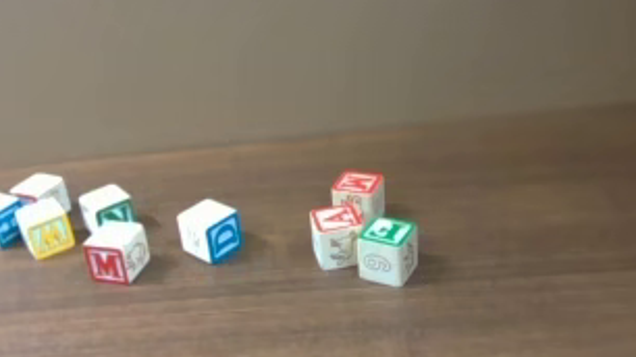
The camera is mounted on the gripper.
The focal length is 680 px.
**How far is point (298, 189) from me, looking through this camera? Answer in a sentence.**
That's 55.1 centimeters.

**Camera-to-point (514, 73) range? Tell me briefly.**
About 63.3 centimeters from the camera.

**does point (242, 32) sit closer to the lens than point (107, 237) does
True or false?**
false

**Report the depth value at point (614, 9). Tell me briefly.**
61.2 centimeters, roughly.

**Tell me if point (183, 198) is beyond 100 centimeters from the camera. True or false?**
false

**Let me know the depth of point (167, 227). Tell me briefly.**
51.2 centimeters, roughly.

